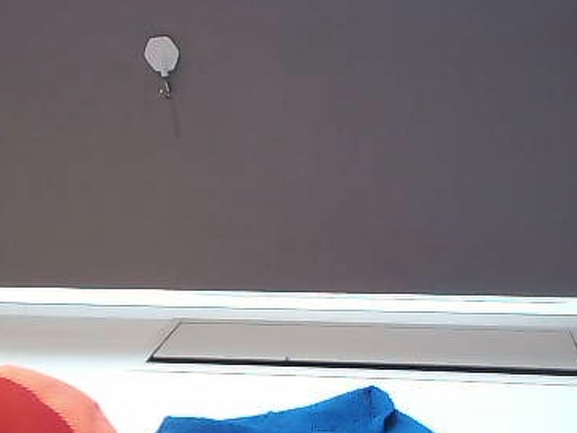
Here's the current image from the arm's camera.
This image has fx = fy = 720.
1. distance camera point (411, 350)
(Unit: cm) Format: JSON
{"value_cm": 62.0}
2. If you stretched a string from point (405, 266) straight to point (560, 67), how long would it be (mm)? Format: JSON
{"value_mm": 226}
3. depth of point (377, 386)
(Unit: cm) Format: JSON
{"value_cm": 50.4}
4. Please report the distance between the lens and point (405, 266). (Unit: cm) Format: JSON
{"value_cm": 69.0}
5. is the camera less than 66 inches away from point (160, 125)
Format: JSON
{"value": true}
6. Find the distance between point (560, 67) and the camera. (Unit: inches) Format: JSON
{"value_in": 24.3}
